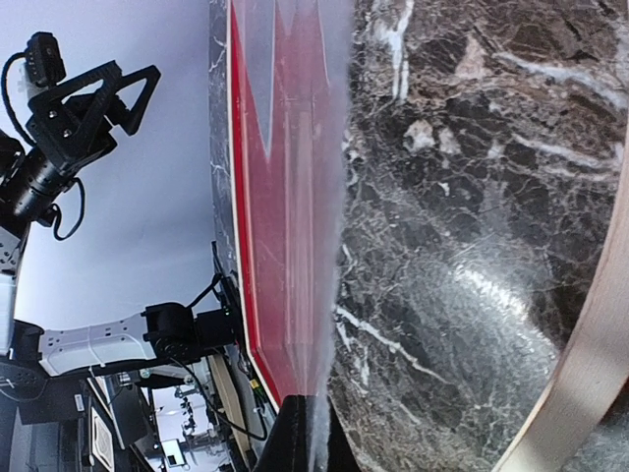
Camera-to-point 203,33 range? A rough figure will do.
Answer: 0.51m
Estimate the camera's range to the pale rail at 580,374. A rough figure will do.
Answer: 0.07m
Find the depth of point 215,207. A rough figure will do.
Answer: 0.60m
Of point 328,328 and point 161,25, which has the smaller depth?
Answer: point 328,328
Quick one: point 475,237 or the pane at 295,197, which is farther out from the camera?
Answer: the pane at 295,197
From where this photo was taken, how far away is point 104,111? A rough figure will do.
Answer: 0.22m
